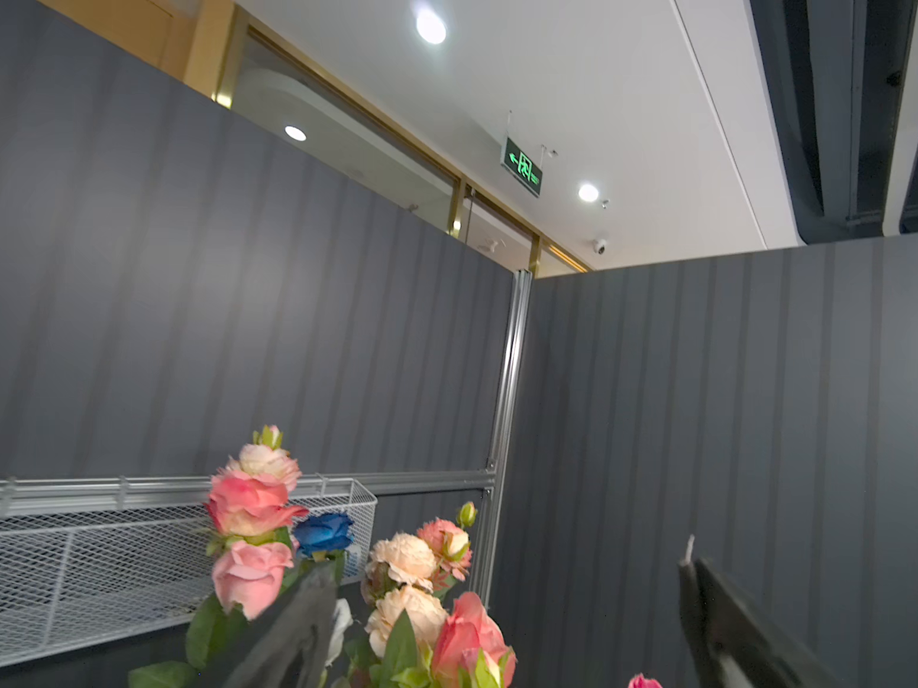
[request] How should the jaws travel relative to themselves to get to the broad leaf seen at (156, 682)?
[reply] Left 27 cm, down 26 cm and forward 11 cm
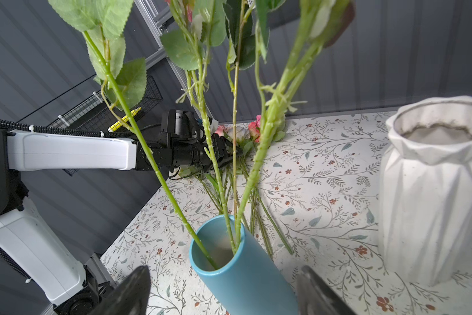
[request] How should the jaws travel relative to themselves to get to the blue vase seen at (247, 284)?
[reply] Right 3 cm, down 11 cm and forward 7 cm
